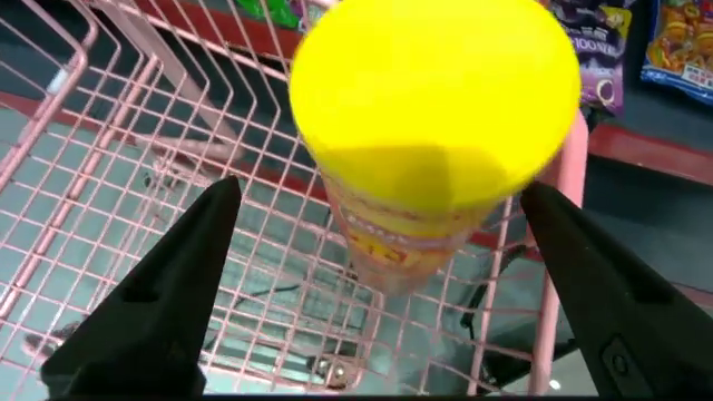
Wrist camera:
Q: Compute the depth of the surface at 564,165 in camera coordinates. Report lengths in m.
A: 0.182
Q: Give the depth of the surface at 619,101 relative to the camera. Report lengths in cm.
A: 44.2
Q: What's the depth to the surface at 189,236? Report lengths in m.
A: 0.092
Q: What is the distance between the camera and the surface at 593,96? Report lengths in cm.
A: 43.4
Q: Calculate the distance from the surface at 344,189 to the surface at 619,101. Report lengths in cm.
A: 49.3
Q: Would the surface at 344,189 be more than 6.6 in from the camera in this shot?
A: No.
